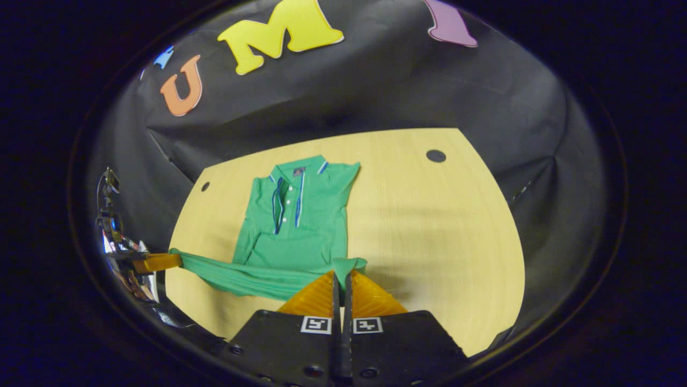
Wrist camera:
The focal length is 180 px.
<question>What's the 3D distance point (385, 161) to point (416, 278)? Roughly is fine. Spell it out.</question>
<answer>Thirty-three centimetres.</answer>
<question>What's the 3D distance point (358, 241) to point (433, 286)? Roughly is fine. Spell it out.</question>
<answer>Seventeen centimetres.</answer>
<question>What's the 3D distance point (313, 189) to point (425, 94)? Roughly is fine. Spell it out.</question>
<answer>Forty-five centimetres.</answer>
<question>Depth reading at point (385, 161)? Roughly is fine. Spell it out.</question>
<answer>Forty-four centimetres.</answer>
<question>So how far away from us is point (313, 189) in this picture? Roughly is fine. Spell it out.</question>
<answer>Forty-one centimetres.</answer>
